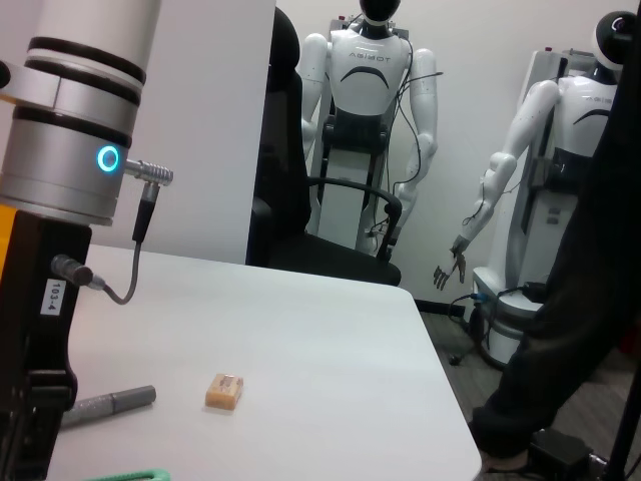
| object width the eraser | 0.024 m |
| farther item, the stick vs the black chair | The black chair |
